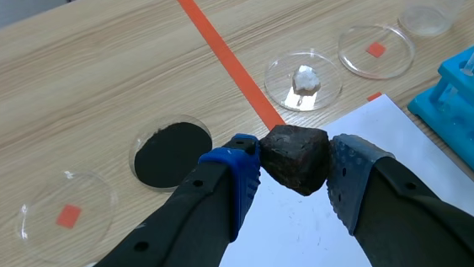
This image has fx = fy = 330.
To grasp the dark brown rough mineral chunk, what opening width is needed?
Roughly 2.9 cm.
